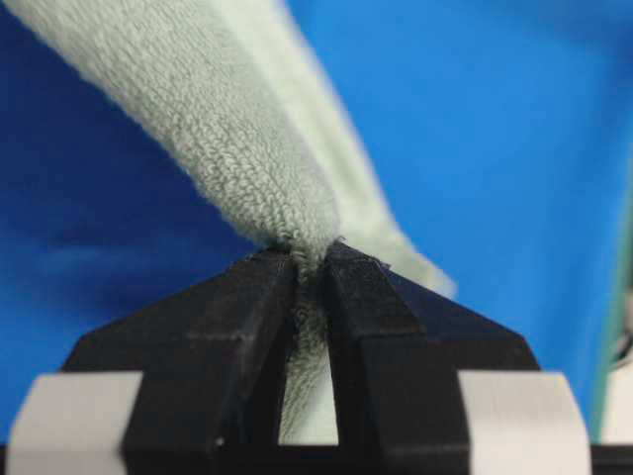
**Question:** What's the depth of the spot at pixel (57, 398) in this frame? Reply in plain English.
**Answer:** I'd say 0.090 meters.

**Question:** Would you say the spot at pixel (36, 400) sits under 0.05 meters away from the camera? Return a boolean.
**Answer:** False

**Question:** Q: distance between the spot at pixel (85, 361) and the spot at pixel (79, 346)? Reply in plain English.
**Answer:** About 0.003 meters apart.

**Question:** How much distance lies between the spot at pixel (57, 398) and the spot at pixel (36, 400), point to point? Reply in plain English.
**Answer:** Just about 0.003 meters.

